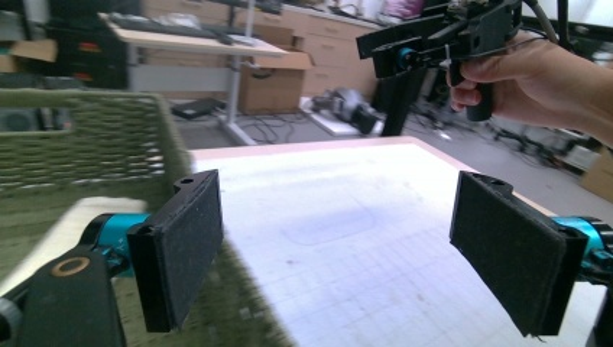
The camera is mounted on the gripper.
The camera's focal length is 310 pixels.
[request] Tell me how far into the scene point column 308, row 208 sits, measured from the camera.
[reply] 17.6 inches
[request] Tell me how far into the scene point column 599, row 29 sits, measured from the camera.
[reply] 107.1 inches
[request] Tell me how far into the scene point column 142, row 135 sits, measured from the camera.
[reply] 15.0 inches
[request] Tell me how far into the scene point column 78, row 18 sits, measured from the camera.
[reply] 89.6 inches
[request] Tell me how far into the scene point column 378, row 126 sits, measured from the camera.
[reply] 104.8 inches
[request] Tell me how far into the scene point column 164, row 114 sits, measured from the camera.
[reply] 13.0 inches
